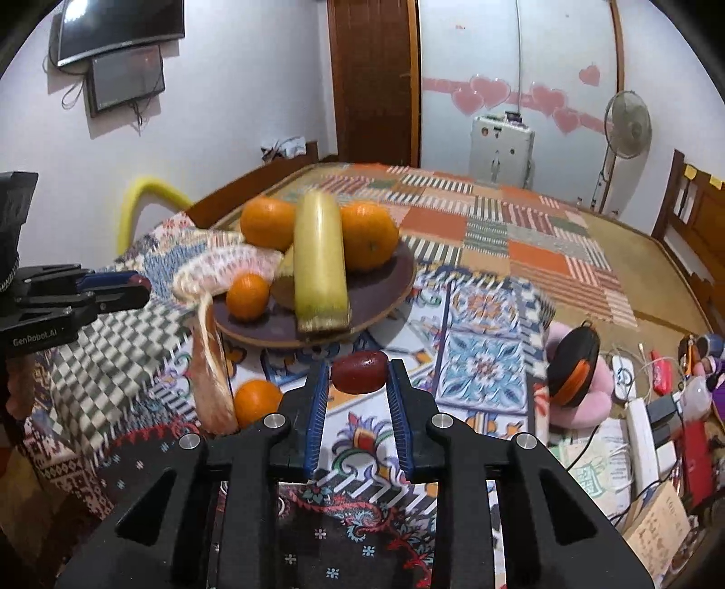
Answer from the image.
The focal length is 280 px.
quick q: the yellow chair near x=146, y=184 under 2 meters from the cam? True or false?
True.
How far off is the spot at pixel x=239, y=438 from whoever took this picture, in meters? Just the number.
0.069
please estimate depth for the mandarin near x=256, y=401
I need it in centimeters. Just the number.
13.6
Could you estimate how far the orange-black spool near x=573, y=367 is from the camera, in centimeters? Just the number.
24.8
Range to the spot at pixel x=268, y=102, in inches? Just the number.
63.8
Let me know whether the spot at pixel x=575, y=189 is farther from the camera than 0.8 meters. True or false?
True.
